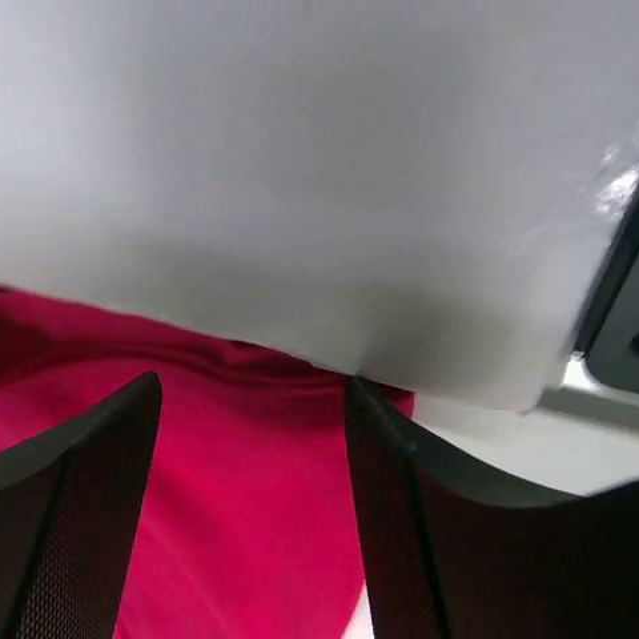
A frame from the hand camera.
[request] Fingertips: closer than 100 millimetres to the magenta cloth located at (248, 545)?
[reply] Yes
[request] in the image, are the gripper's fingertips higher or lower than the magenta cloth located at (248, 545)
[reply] Higher
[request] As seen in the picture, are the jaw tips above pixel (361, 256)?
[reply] No
